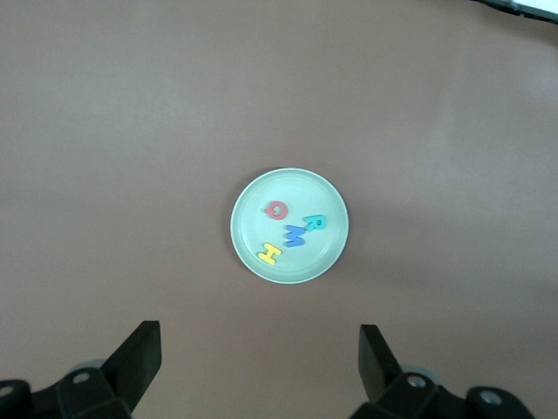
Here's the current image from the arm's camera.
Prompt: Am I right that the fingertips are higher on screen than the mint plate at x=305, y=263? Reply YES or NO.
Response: NO.

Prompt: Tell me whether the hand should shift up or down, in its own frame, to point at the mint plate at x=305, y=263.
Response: Move the gripper down.

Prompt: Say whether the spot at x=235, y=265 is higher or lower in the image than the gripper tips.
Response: The spot at x=235, y=265 is higher in the image.

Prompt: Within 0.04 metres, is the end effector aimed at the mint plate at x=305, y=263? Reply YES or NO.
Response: NO.

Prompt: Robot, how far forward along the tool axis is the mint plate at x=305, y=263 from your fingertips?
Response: The mint plate at x=305, y=263 is 436 millimetres ahead.

